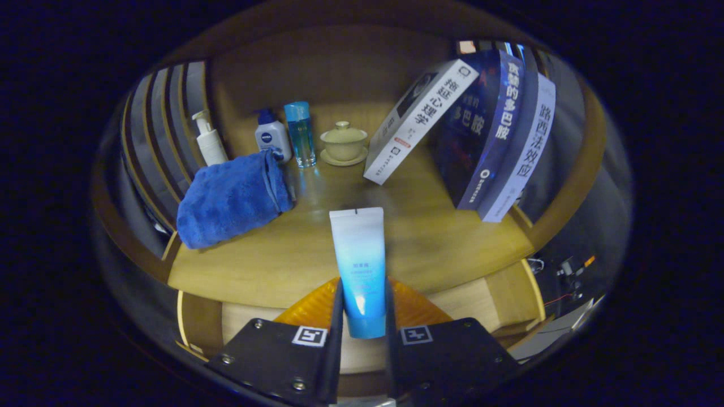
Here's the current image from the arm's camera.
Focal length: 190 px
Is the breadth of the white-to-blue squeeze tube smaller than 1 cm?
Nope.
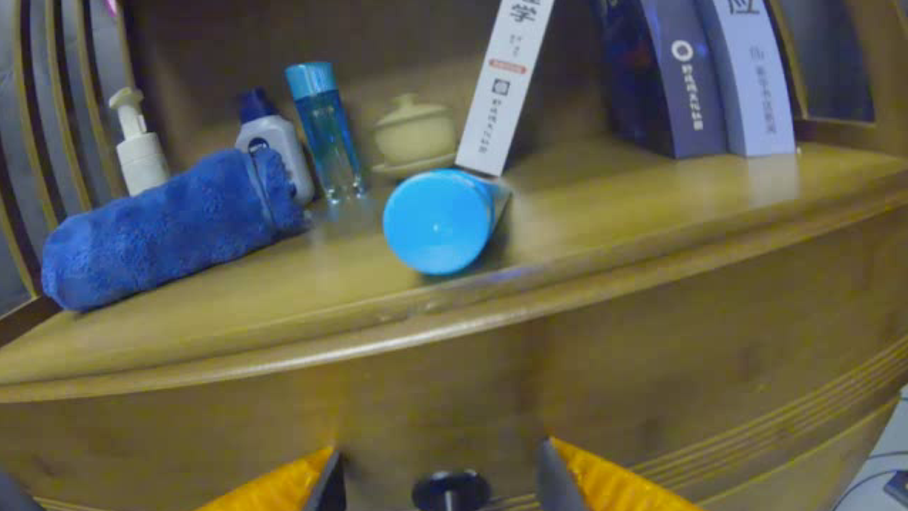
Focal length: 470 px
Is the breadth of the blue cylinder smaller than 6 cm?
Yep.
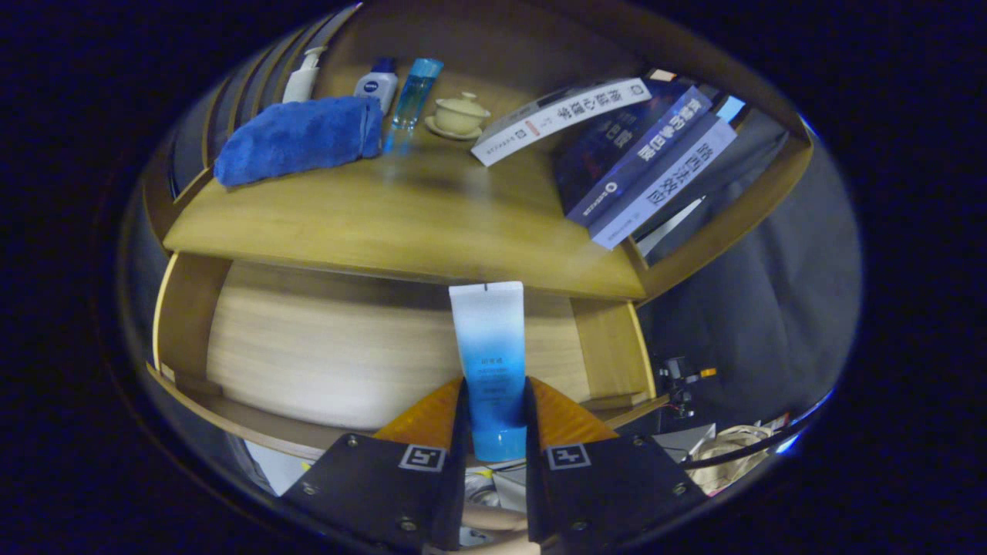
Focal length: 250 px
Is the breadth of the blue-white tube smaller than 6.3 cm?
Yep.
